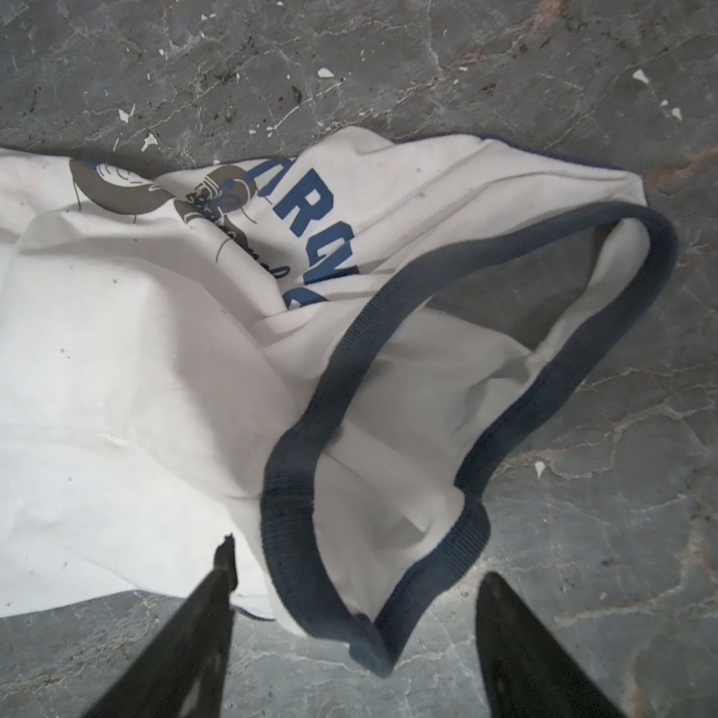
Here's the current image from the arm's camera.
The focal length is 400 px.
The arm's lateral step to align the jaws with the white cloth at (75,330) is 0.12 metres to the left.
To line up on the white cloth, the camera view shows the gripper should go up.
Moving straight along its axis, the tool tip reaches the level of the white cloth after 0.10 metres.
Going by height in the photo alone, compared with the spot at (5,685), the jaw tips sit higher.
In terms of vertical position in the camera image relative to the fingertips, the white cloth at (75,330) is further up.
